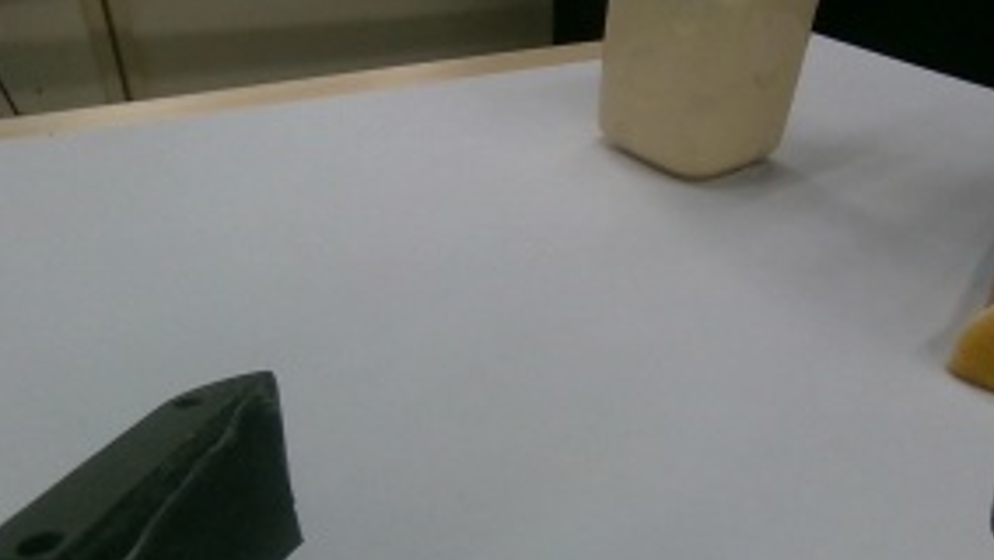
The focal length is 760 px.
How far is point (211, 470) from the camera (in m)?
0.076
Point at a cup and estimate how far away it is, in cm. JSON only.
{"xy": [708, 47], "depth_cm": 34.0}
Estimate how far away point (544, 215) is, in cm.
33.7
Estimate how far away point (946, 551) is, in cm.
20.1
